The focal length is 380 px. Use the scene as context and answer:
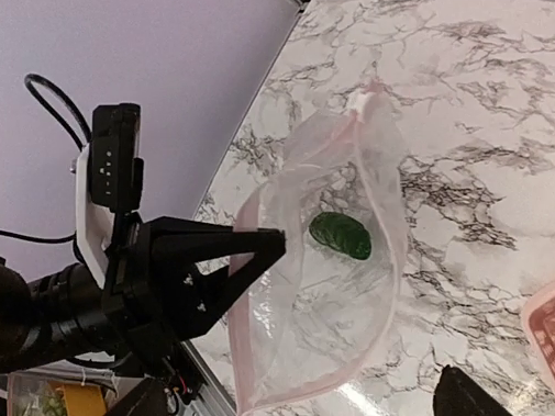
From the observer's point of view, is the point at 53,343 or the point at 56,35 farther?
the point at 56,35

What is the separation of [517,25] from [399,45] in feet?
0.59

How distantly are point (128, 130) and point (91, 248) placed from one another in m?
0.06

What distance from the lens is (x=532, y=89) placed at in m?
0.35

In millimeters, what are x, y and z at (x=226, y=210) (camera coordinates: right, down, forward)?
(-91, 4, 679)

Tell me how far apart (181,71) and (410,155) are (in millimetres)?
480

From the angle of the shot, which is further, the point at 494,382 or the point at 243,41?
the point at 243,41

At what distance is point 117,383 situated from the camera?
2.630 feet

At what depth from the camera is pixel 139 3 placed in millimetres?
602

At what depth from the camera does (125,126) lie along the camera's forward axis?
6.65 inches

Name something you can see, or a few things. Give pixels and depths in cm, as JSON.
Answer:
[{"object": "bag", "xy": [313, 319], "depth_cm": 47.5}]

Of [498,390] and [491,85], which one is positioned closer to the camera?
[498,390]

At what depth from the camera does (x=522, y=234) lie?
325mm

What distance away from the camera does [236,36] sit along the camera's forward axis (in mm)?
736

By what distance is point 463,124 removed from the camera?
40.6 centimetres

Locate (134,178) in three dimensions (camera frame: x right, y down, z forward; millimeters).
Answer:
(-73, -15, 185)

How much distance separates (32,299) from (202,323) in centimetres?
10.7

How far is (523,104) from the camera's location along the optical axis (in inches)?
14.00
